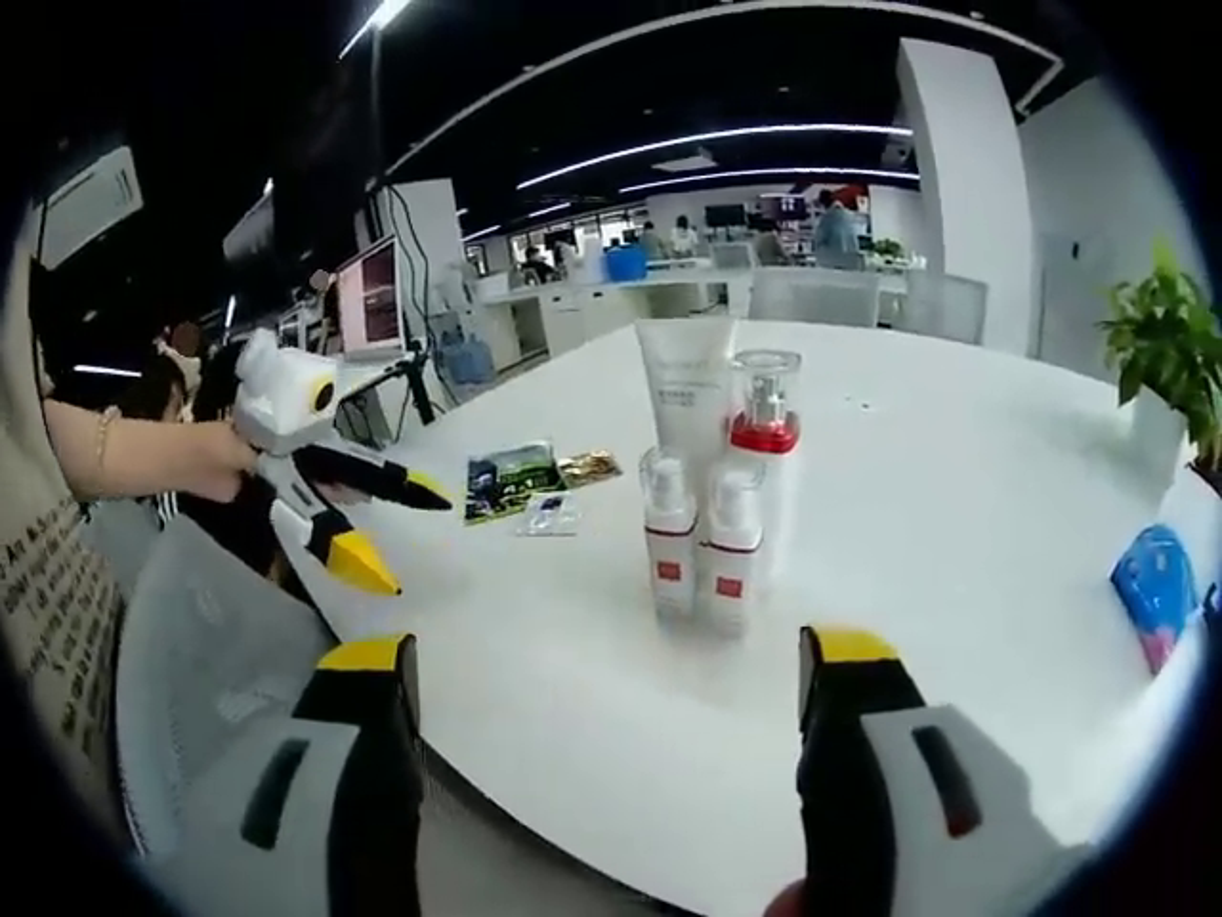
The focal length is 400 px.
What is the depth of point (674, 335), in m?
0.222
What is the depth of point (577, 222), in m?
5.059
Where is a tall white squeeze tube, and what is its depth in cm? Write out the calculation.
Position in the image: (684, 352)
Endpoints: (686, 319), (686, 463)
Size in the image = 463 - 319 = 144 px
Actual size ~ 8.8 cm
Distance from the camera = focal length * actual size / size in the image = 400 * 8.8 / 144 = 24.4 cm
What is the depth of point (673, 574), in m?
0.233
